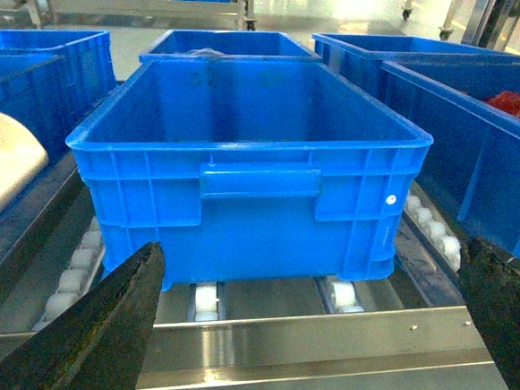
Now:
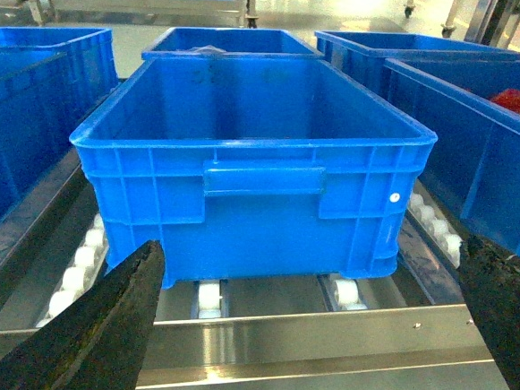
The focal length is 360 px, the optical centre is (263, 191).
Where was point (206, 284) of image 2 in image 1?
[203, 287]
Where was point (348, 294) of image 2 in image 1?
[345, 296]
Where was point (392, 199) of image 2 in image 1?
[388, 201]
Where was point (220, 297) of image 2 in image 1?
[217, 299]
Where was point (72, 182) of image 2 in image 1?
[68, 185]
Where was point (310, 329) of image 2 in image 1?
[307, 331]
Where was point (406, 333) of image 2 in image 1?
[404, 336]
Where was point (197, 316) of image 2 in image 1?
[194, 319]
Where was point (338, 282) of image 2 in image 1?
[335, 285]
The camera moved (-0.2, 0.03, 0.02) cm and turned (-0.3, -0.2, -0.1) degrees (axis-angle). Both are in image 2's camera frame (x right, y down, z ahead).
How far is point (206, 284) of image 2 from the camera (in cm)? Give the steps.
In image 1: (203, 287)
Lens distortion: small
Without the rotation = (203, 287) rotated by (0.3, 0.2, 0.1) degrees = (204, 285)
Shift in x = 204 - 206 = -2 px, too small to triangulate
Depth by eye ≈ 38.9 cm
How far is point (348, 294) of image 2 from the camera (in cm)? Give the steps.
In image 1: (345, 296)
Lens distortion: small
Without the rotation = (345, 296) rotated by (0.3, 0.2, 0.1) degrees = (346, 294)
Shift in x = 346 - 348 = -2 px, too small to triangulate
Depth by eye ≈ 39.0 cm
